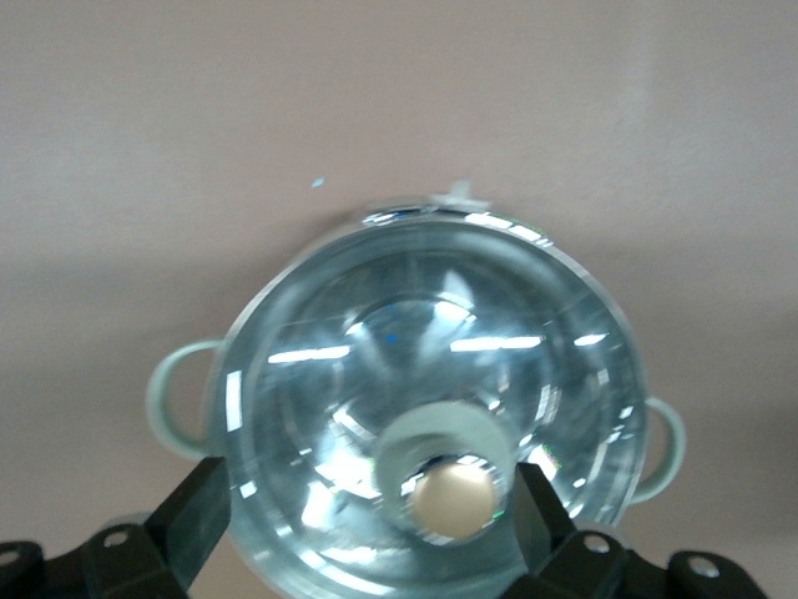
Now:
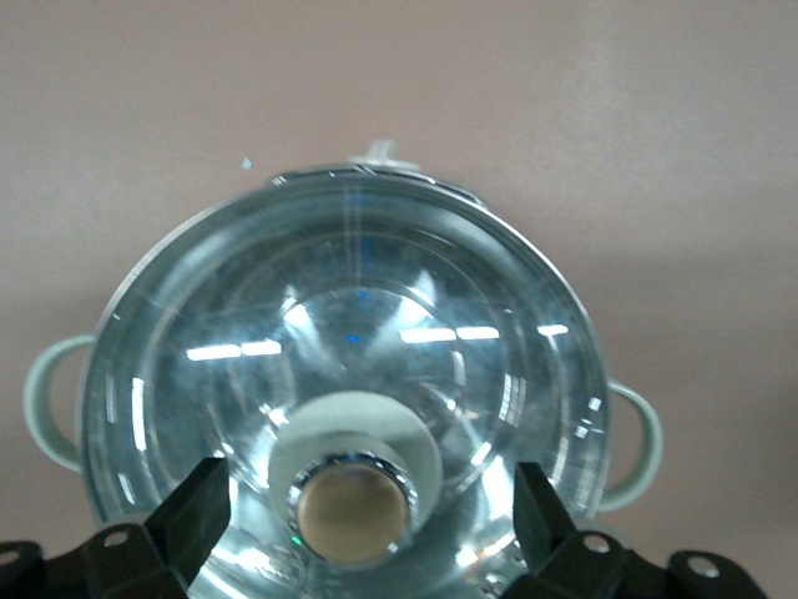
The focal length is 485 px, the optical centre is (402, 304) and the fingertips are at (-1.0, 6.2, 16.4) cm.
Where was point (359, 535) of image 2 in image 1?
[460, 516]
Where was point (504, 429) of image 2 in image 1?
[539, 430]
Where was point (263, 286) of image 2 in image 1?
[334, 304]
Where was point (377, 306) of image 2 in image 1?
[432, 318]
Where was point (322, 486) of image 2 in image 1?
[433, 477]
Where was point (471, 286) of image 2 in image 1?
[514, 301]
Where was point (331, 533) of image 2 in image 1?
[438, 515]
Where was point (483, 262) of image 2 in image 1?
[526, 281]
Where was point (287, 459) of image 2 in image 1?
[395, 455]
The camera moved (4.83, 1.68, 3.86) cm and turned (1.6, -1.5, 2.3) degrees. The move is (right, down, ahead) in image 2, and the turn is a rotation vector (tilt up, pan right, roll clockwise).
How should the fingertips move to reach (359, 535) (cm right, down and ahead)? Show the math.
Same point in image 1: (460, 516)
Lens distortion: small
Corrected for the turn = (460, 516) rotated by (-1.6, 1.5, -2.3) degrees = (483, 530)
Disparity in x = 483 - 359 = 124 px
Pixels from centre = 483 - 402 = 81 px
Depth = (focal length * move right - pixels from centre * move ahead) / disparity = (485 * 4.83 - 81 * 3.86) / 124 = (2342.55 - 312.66) / 124 = 2029.89 / 124 = 16.4 cm
Right of the camera = (x - centre x) * depth / focal length = (359 - 402) * 16.4 / 485 = -1.5 cm
Down from the camera = (y - centre y) * depth / focal length = (535 - 304) * 16.4 / 485 = 7.8 cm
From the fingertips = (right, down, depth) - fingertips = (-1.5, 7.8, 16.4) - (-1.0, 6.2, 16.4) = (-0.5, 1.6, 0.0) cm
Is that point where the fingertips would close? maybe
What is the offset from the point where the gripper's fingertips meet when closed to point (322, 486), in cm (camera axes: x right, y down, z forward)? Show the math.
Same point in image 1: (433, 477)
Lens distortion: small
Corrected for the turn = (433, 477) rotated by (-1.6, 1.5, -2.3) degrees = (453, 491)
Disparity in x = 453 - 322 = 131 px
Pixels from centre = 453 - 402 = 51 px
Depth = (focal length * move right - pixels from centre * move ahead) / disparity = (485 * 4.83 - 51 * 3.86) / 131 = (2342.55 - 196.86) / 131 = 2145.69 / 131 = 16.4 cm
Right of the camera = (x - centre x) * depth / focal length = (322 - 402) * 16.4 / 485 = -2.7 cm
Down from the camera = (y - centre y) * depth / focal length = (486 - 304) * 16.4 / 485 = 6.2 cm
From the fingertips = (right, down, depth) - fingertips = (-2.7, 6.2, 16.4) - (-1.0, 6.2, 16.4) = (-1.7, 0.0, 0.0) cm
Is that point where the fingertips would close? yes
